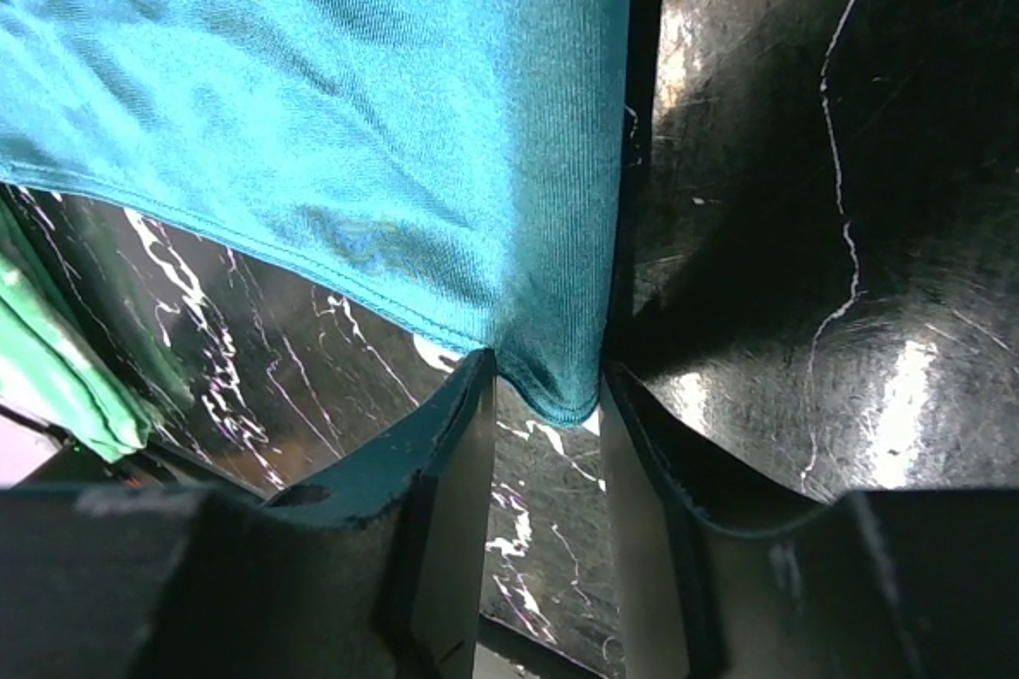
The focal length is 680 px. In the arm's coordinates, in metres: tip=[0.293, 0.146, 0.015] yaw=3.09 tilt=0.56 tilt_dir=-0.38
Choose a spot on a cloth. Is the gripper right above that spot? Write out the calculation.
Cloth: at (345, 69)
Where the gripper would land: (542, 370)
Offset right in the picture: about -0.044 m
Offset up in the picture: about 0.060 m
Picture right, in the arm's axes = (cos(yaw), sin(yaw)) = (cos(3.09), sin(3.09)) = (-0.999, 0.052)
Picture up, in the arm's axes = (-sin(yaw), cos(yaw)) = (-0.052, -0.999)
Move = offset right * picture right + offset up * picture up = -0.044 * (-0.999, 0.052) + 0.060 * (-0.052, -0.999) = (0.041, -0.062) m
Target = tip + move = (0.293, 0.146) + (0.041, -0.062) = (0.334, 0.084) m
Distance to move = sqrt(0.041^2 + (-0.062)^2) = 0.074 m
Lined up (within 0.02 m)? 0.074 >= 0.02, so no
